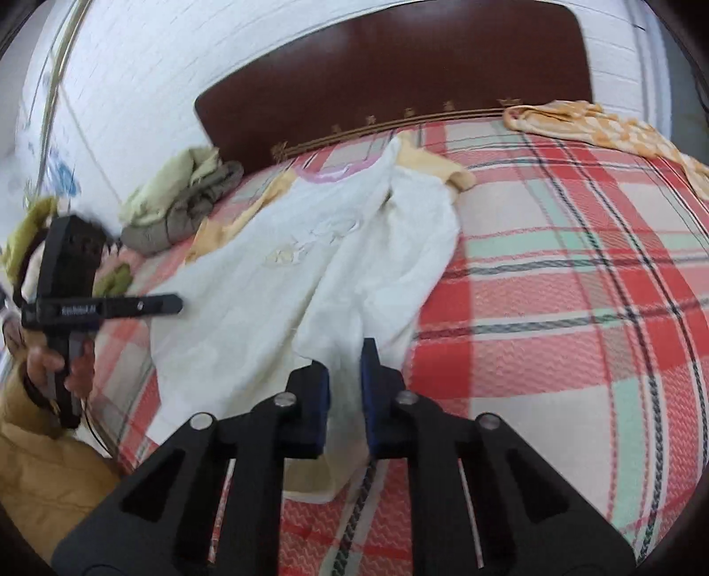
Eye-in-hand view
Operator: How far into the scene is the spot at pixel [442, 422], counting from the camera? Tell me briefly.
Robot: 6.7 cm from the camera.
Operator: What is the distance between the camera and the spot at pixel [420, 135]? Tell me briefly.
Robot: Estimated at 38.1 cm.
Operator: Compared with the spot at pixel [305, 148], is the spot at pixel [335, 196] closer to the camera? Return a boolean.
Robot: True
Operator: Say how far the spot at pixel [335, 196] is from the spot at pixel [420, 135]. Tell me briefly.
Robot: About 19.6 cm.
